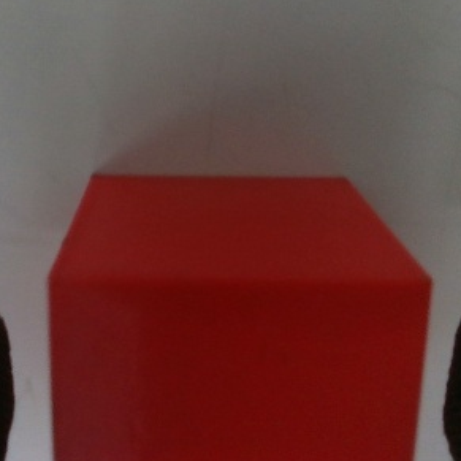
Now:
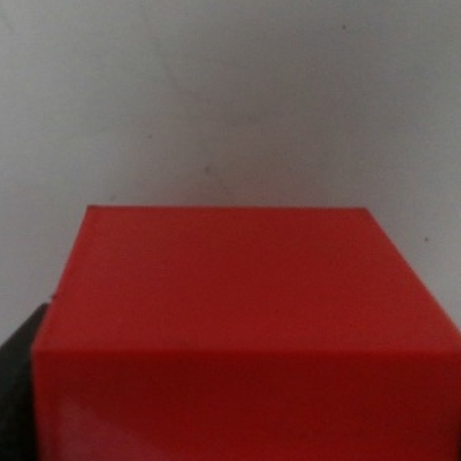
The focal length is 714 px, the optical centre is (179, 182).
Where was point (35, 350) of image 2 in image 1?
on the gripper
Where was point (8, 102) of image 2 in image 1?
out of view
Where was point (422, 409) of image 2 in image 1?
on the gripper
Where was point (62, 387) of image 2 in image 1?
on the gripper
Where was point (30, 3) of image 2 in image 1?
out of view
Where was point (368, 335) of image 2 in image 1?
on the gripper
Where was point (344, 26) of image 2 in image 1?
out of view
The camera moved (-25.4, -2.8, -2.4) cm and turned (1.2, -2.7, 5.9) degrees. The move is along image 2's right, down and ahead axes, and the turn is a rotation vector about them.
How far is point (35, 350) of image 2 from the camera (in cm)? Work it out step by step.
Match in image 1: it moves with the camera, so can't triangulate
Estimated depth ~ 7.7 cm
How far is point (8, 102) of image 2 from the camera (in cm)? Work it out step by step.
Match in image 1: out of view, so can't triangulate
Estimated depth ~ 14.1 cm
